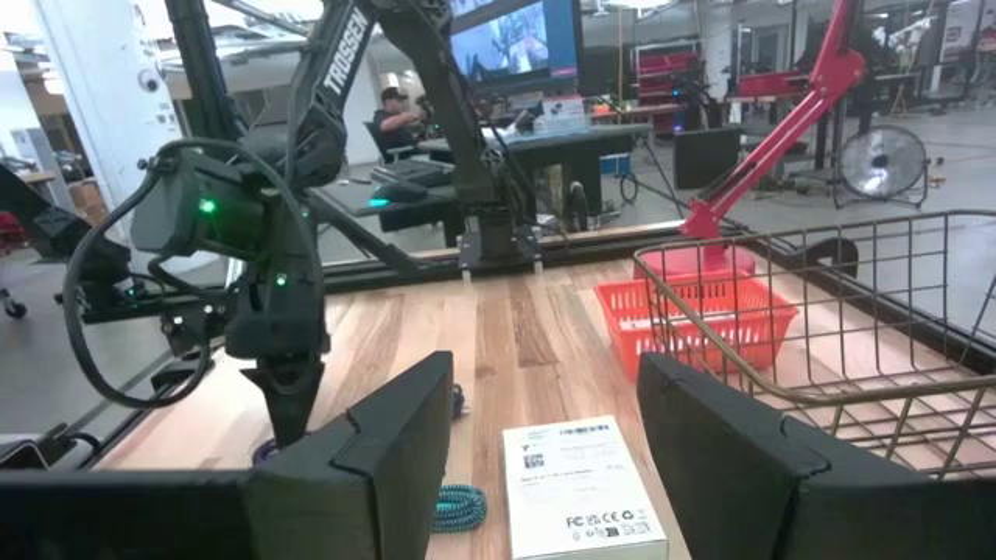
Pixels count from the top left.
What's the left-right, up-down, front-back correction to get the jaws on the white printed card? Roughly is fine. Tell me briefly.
The fingertips need to go 1 inch right, 7 inches down and 6 inches forward.
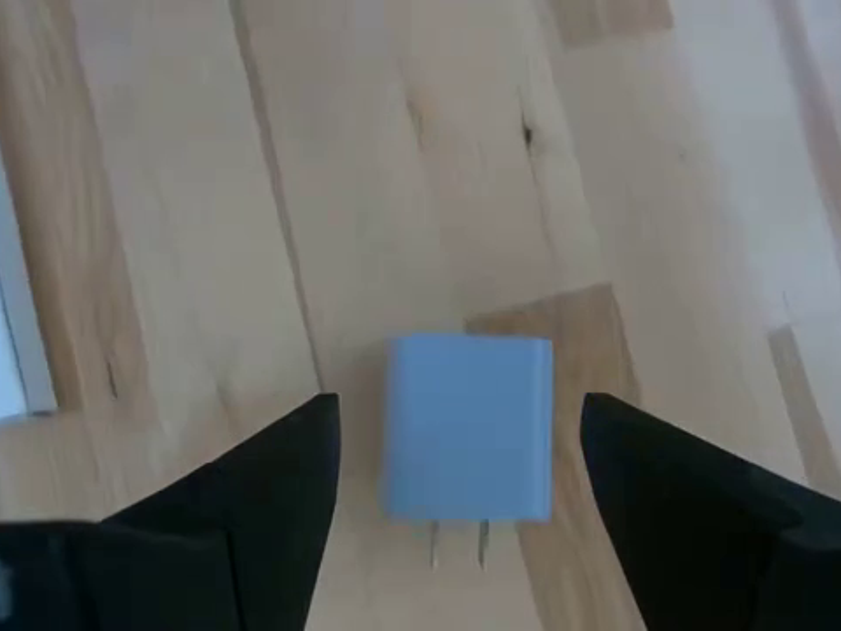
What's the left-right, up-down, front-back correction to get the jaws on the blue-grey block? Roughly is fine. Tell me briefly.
The fingertips need to go 0 inches right, 1 inch down and 1 inch forward.
